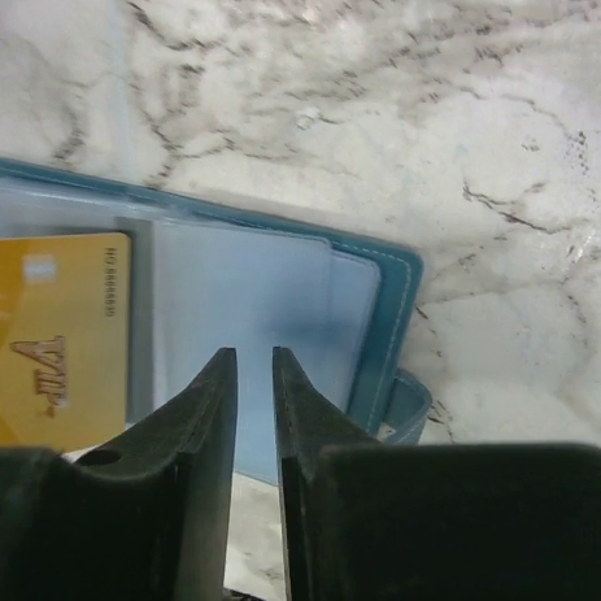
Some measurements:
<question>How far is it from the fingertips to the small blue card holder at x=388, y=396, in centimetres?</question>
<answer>~4.9 centimetres</answer>
